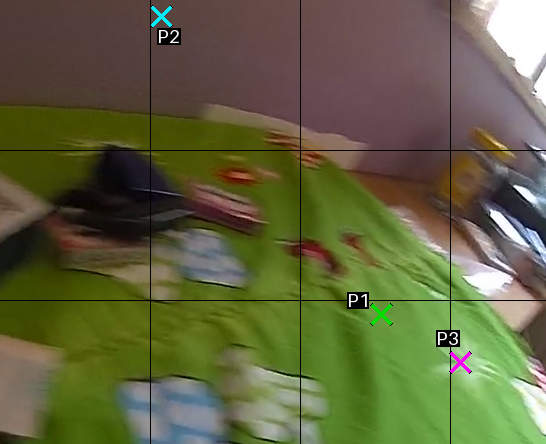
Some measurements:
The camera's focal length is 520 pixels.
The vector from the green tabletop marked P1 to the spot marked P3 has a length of 7 centimeters.
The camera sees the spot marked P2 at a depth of 37 centimeters.
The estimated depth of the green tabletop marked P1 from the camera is 33 centimeters.
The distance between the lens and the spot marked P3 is 34 centimeters.
